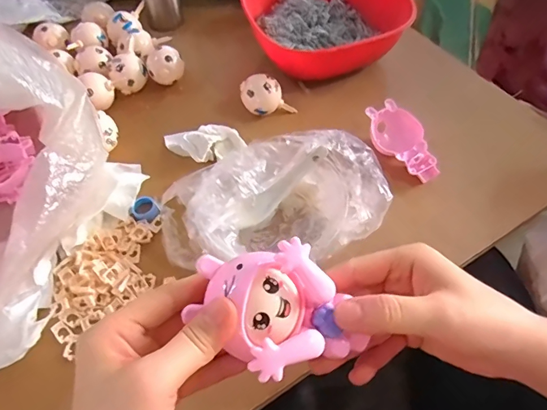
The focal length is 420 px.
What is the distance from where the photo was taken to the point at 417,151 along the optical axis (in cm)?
47.8

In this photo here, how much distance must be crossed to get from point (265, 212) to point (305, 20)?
1.004ft

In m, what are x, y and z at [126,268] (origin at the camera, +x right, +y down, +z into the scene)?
(-0.144, 0.063, 0.417)

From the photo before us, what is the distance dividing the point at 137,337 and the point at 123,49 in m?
0.464

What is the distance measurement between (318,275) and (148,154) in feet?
1.141

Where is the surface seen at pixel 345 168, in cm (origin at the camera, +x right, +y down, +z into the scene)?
(7.2, -3.7, 42.5)

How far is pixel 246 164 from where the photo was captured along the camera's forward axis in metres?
0.417

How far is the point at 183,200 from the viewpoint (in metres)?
0.435

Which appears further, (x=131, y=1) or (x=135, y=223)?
(x=131, y=1)

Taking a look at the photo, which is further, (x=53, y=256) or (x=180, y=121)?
(x=180, y=121)

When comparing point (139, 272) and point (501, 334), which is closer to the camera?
point (501, 334)

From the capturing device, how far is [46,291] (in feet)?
1.330

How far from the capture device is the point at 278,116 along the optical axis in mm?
536

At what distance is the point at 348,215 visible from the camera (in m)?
0.405

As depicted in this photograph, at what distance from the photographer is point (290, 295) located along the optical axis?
0.751 ft

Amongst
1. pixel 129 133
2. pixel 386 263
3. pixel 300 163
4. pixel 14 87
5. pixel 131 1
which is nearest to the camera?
pixel 386 263

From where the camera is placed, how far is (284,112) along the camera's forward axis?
0.538 metres

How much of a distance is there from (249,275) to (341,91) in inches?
15.89

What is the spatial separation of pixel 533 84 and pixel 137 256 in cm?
74.9

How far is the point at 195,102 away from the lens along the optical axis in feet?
1.824

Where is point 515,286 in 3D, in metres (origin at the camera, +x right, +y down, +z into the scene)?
(0.267, 0.090, 0.468)

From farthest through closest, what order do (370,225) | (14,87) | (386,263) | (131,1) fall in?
(131,1) → (370,225) → (14,87) → (386,263)

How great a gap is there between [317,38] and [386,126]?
0.166m
